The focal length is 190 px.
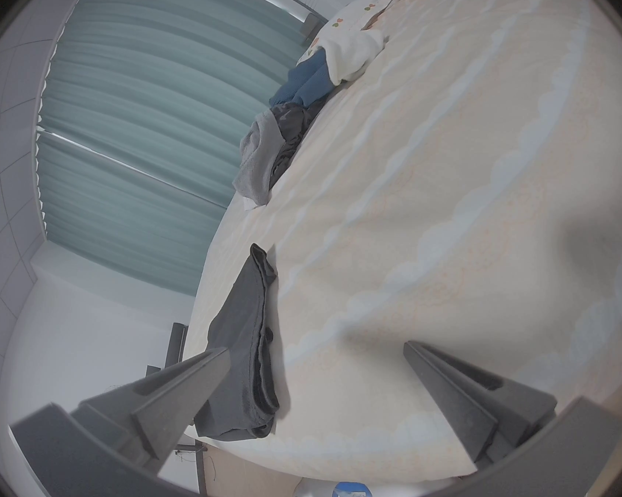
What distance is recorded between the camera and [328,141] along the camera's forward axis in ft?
0.844

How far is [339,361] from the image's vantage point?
0.368 ft

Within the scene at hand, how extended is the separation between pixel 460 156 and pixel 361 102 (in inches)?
7.64

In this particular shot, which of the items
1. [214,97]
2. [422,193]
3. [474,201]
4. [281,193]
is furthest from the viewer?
[214,97]

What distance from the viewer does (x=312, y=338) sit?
141 millimetres

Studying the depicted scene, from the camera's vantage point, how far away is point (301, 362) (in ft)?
0.457

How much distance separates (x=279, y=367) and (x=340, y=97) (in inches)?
16.77

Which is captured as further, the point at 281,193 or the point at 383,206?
the point at 281,193

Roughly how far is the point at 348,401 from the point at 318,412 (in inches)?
1.21

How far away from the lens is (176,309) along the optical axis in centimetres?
224.1

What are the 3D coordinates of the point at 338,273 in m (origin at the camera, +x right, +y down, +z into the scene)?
(0.022, 0.020, 0.146)

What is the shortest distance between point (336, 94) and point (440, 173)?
36.0 cm

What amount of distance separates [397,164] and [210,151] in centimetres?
174.6

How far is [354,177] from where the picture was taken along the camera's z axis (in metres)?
0.175

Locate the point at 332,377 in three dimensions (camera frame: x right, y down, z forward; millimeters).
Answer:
(14, 85, 110)

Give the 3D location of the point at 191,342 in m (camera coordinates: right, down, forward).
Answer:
(-0.581, 0.452, 0.769)

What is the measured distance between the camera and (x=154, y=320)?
6.551 feet

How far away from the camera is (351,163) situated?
0.188 metres

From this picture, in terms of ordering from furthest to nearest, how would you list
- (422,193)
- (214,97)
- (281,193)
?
(214,97)
(281,193)
(422,193)

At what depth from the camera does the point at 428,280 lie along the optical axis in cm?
8.6

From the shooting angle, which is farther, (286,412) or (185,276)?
(185,276)

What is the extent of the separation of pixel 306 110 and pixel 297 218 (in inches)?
11.28

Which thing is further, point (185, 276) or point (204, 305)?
point (185, 276)
